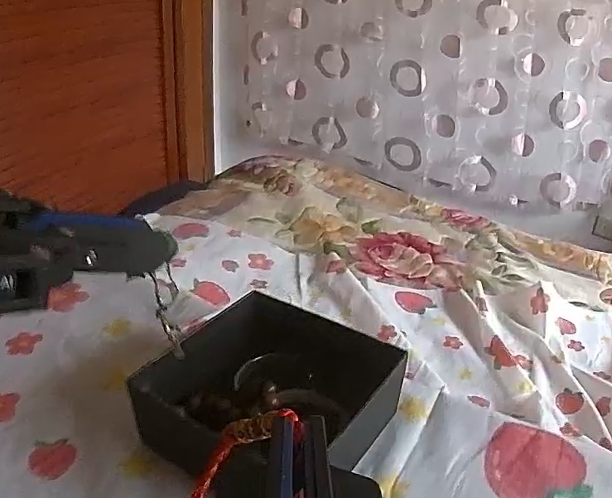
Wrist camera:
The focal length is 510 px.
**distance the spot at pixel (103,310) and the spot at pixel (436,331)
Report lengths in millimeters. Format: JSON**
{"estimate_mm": 599}

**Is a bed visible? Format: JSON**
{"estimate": true}

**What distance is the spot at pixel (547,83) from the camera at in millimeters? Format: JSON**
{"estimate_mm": 1700}

